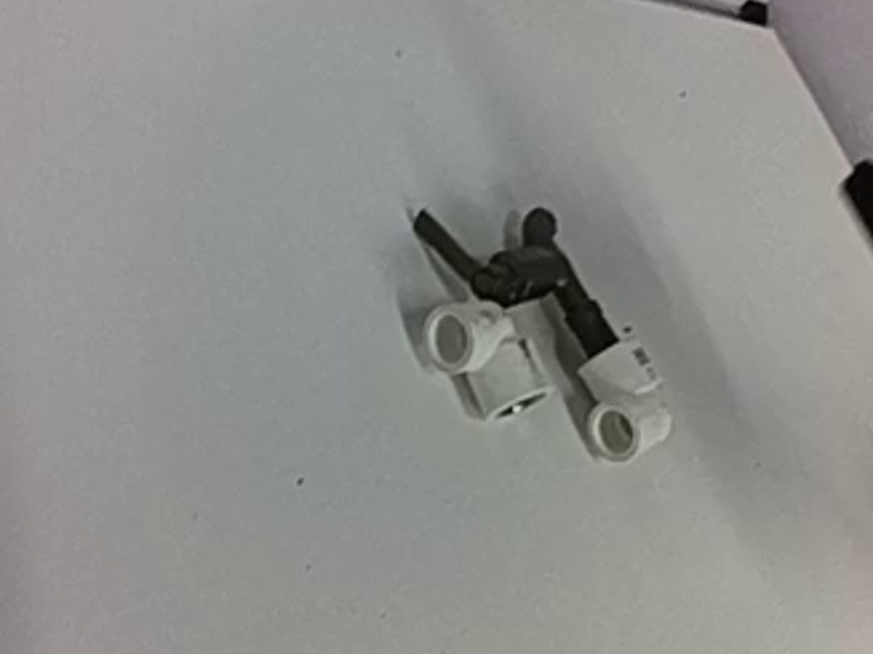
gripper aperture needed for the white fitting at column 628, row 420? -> Something like 1.6 in.
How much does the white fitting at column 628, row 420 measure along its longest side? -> Maybe 2.3 in.
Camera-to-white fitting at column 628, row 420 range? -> The white fitting at column 628, row 420 sits about 18.8 in away.
